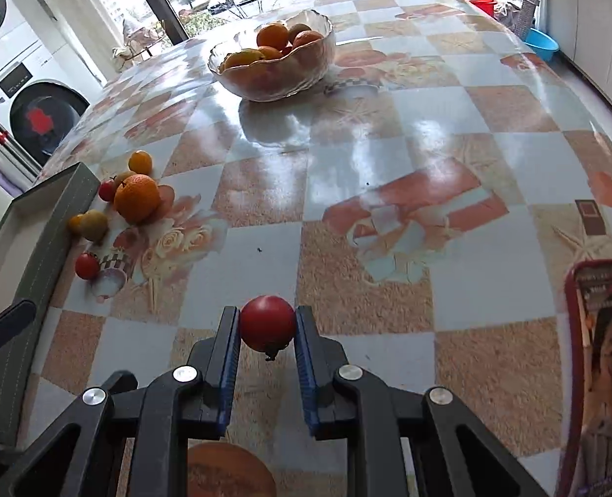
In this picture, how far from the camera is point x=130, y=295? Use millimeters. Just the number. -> 176
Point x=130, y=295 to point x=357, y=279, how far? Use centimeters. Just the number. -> 14.6
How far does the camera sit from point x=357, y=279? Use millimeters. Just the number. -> 146
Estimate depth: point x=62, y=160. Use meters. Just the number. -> 0.370
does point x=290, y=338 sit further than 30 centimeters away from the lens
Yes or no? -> No
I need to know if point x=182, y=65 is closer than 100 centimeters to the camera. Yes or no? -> Yes
